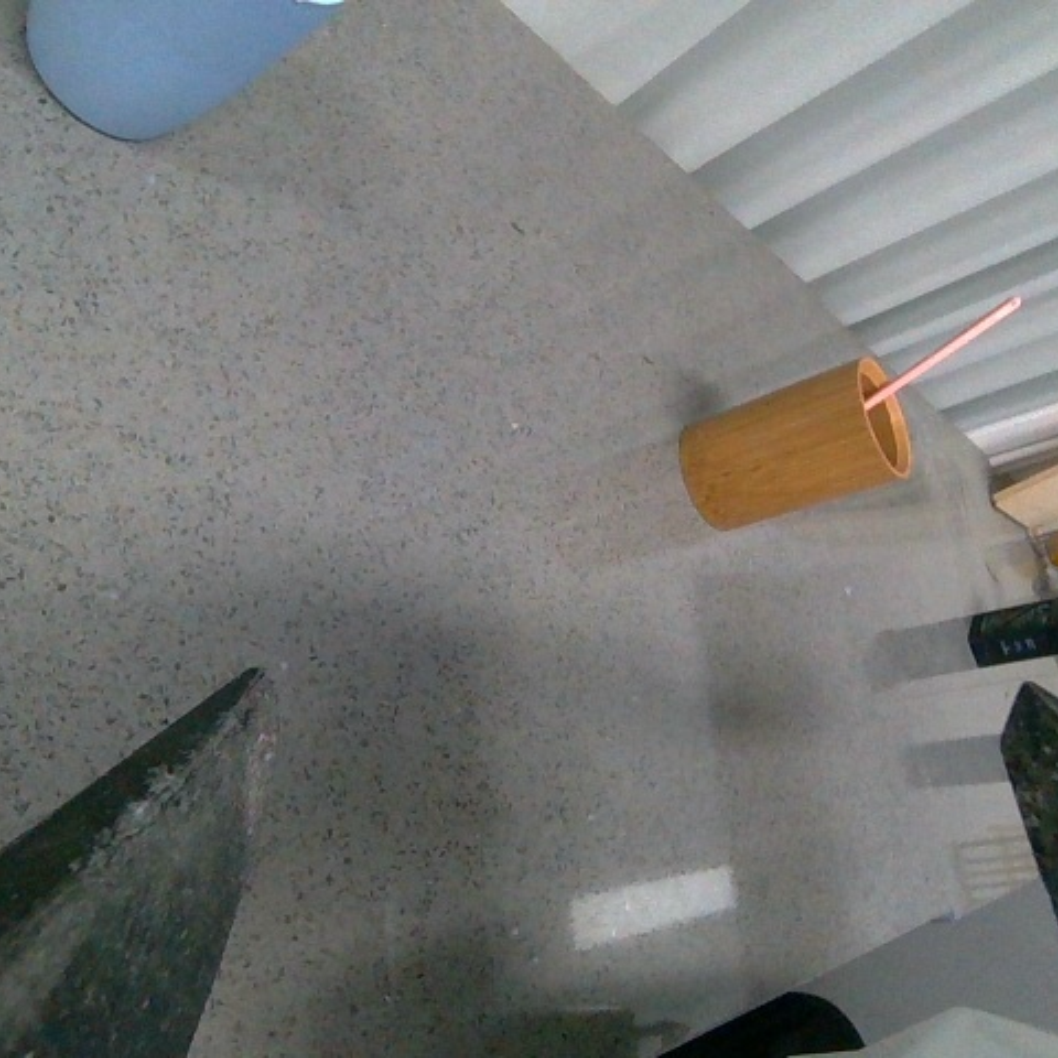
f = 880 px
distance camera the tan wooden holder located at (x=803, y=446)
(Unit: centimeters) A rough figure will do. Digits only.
53

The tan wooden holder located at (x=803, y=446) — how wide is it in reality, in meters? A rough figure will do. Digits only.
0.07

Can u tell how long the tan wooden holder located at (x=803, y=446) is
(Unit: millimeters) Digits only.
142

